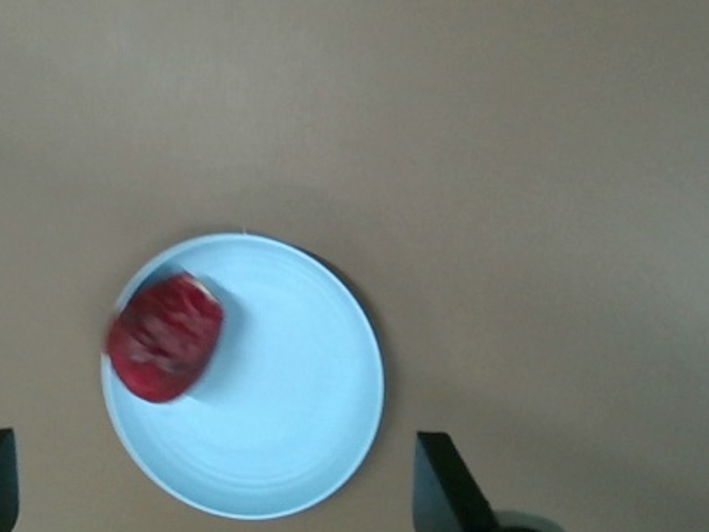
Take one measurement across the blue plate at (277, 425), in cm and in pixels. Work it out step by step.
Actual span ~ 19.8 cm
Edges: (210, 511), (277, 243)
Apparent span = sqrt((277 - 210)**2 + (511 - 243)**2) = 276 px
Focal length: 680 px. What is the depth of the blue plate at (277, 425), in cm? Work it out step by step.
Distance from the camera = focal length * actual span / apparent span = 680 * 19.8 / 276 = 48.8 cm
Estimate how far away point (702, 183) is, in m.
0.420
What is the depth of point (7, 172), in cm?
52.5
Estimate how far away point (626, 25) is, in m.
0.426
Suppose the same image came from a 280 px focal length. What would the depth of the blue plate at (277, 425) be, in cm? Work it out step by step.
Distance from the camera = focal length * actual span / apparent span = 280 * 19.8 / 276 = 20.1 cm
